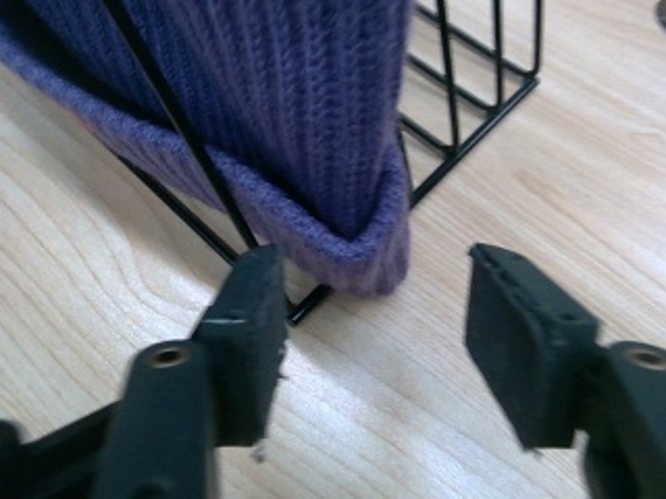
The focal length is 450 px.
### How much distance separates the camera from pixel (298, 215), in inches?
Around 4.2 in

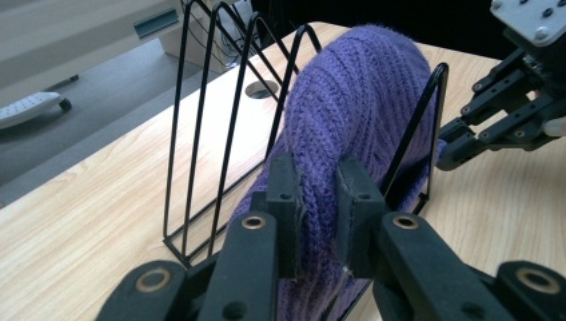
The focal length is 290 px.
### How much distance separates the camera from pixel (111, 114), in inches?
Around 56.3 in

